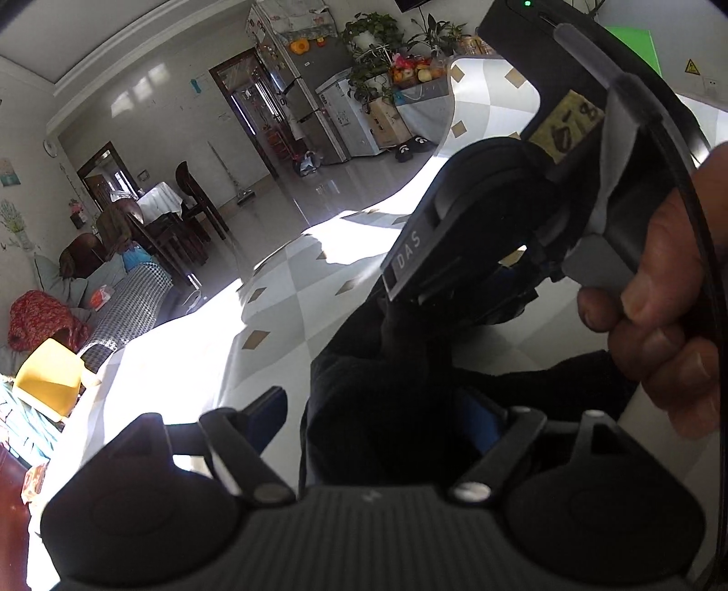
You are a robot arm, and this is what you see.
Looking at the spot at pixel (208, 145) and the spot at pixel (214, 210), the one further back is the spot at pixel (208, 145).
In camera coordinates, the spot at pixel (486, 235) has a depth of 0.1 m.
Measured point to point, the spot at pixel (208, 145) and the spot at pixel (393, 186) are 3.4 m apart.
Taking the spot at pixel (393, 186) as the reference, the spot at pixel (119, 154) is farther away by 1.4 m.
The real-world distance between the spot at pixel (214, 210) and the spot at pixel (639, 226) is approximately 3.2 m.
